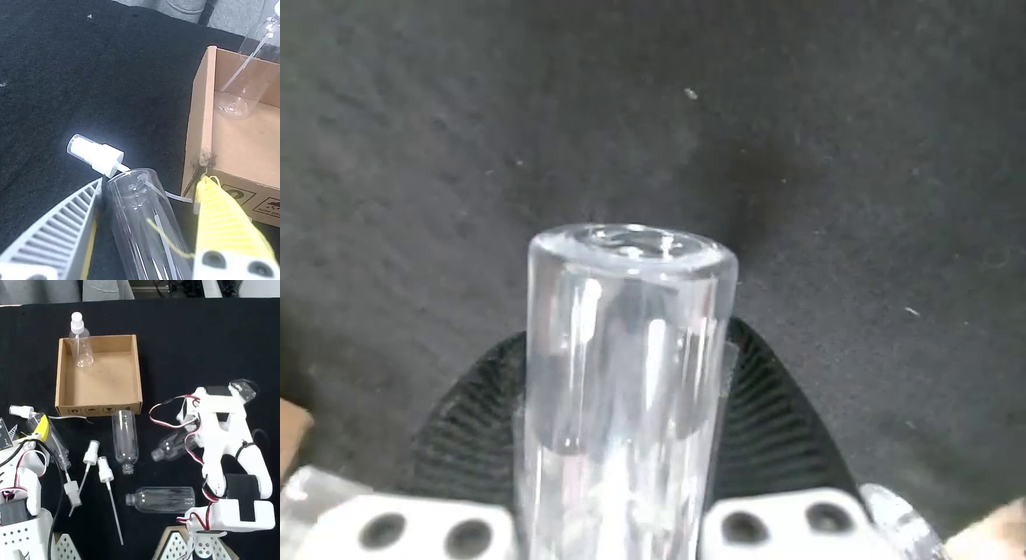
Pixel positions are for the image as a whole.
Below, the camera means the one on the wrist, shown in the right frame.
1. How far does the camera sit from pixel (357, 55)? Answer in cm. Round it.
Approximately 12 centimetres.
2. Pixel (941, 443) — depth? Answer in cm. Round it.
Approximately 16 centimetres.
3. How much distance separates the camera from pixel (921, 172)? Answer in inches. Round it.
Approximately 5 inches.
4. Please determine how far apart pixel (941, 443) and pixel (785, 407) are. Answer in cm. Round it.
Approximately 9 centimetres.
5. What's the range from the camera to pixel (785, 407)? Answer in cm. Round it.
Approximately 10 centimetres.
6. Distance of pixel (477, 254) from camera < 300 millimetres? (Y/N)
Y.
